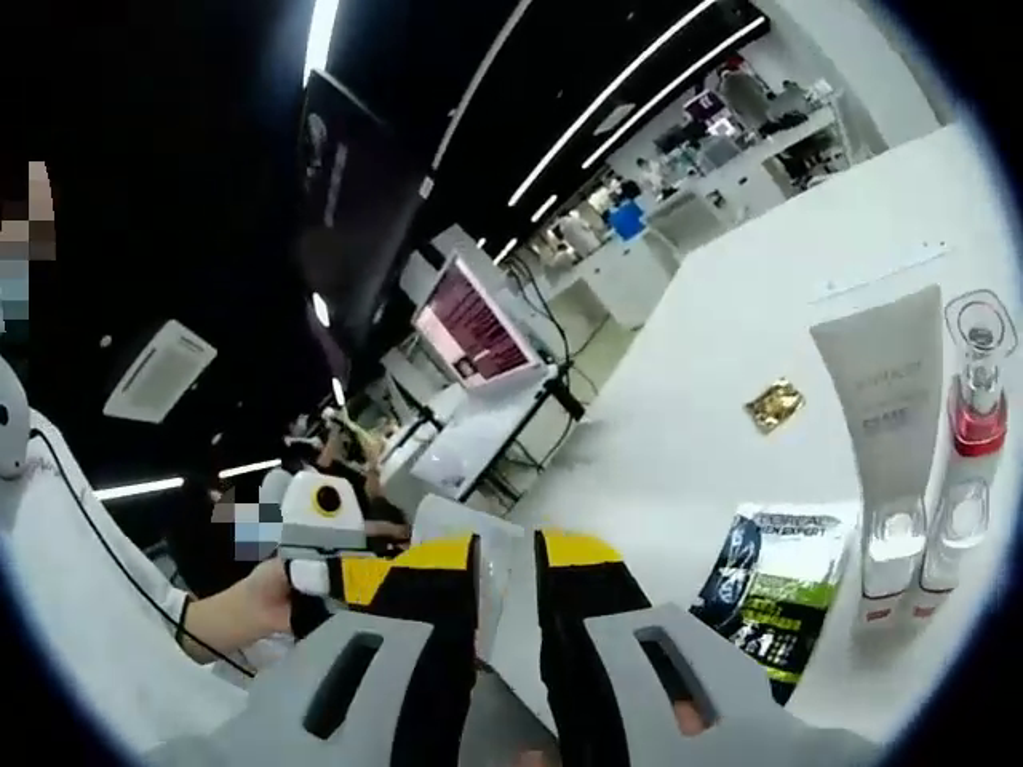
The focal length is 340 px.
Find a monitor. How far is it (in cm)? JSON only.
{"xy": [459, 320], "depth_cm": 62.9}
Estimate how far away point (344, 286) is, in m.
0.70
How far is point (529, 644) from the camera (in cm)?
27.7
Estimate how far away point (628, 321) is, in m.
2.92
